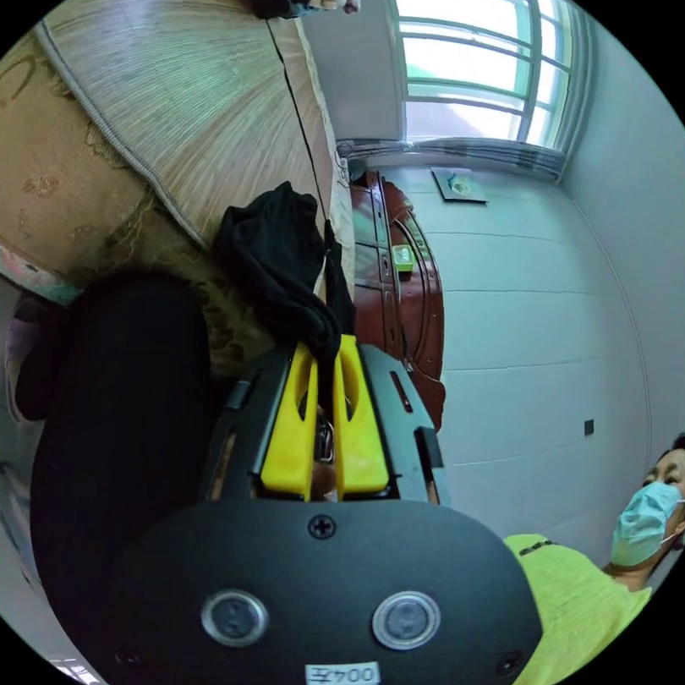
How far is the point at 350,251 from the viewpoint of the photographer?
4.955ft

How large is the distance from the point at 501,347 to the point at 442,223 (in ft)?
4.04

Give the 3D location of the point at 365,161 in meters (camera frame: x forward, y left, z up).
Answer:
(2.276, -0.307, 2.069)

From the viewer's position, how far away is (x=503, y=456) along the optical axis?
1251 millimetres

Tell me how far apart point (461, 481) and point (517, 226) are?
2.30m

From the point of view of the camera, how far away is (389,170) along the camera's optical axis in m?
2.35

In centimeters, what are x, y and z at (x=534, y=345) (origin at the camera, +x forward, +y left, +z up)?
(145.3, -143.4, -2.1)

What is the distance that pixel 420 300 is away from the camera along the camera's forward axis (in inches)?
64.79

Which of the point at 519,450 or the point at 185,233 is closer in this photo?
the point at 185,233

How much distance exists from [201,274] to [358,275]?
4.490ft

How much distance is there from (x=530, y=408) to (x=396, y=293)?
1.24 meters

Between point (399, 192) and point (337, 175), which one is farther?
point (399, 192)

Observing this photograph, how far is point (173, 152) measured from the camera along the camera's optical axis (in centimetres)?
16.6

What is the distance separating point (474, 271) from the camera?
1733mm

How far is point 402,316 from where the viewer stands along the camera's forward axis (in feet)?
5.25

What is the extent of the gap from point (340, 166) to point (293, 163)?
1378 millimetres

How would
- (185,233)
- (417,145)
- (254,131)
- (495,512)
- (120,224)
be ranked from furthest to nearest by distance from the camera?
(417,145), (495,512), (254,131), (185,233), (120,224)

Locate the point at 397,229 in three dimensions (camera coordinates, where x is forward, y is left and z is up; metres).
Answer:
(1.916, -0.485, 0.972)

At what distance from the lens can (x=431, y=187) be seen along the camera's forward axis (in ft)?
7.10

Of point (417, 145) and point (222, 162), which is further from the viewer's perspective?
point (417, 145)

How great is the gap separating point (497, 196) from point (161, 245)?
3010mm

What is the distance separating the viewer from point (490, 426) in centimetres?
133.6

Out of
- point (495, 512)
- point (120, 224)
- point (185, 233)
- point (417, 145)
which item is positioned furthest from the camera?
point (417, 145)
